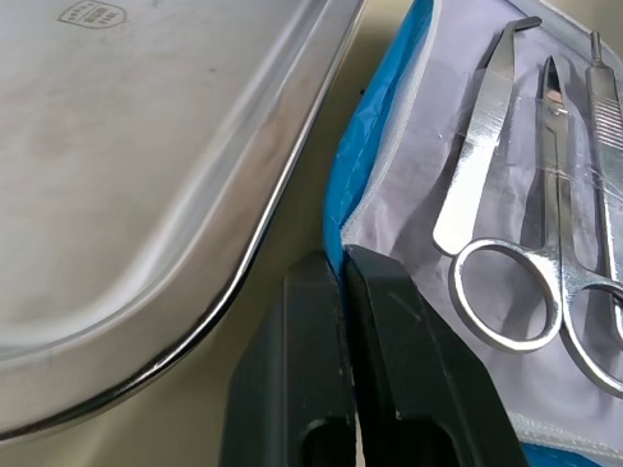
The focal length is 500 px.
Q: Where in the image do you see the shiny stainless-steel rectangular tray, and how far from the camera (in meters)?
A: (263, 183), 0.10 m
